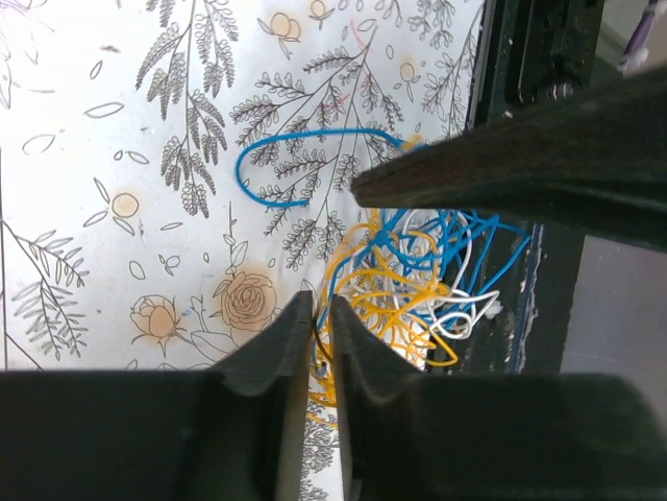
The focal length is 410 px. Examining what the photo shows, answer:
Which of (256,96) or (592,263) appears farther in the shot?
(592,263)

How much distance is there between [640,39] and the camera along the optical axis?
299 millimetres

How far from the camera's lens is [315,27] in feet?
0.590

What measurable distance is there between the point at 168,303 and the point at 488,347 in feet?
0.682

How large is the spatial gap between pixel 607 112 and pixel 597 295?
0.333m

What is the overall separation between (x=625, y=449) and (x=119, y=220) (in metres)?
0.163

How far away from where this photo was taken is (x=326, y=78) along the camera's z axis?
18.6 centimetres

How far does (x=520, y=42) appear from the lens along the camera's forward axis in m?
0.235

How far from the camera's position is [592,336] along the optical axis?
331 mm

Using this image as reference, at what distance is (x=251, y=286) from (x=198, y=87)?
0.281 ft

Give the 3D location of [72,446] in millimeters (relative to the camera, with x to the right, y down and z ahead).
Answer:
(-19, 14, 30)

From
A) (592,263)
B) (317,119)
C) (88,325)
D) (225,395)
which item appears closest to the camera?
(225,395)

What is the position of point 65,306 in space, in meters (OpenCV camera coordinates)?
(-0.097, 0.019, 0.150)

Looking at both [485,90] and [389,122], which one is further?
[485,90]

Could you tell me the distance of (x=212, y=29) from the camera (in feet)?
0.525

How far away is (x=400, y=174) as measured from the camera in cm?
7.6

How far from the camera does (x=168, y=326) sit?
16.9cm
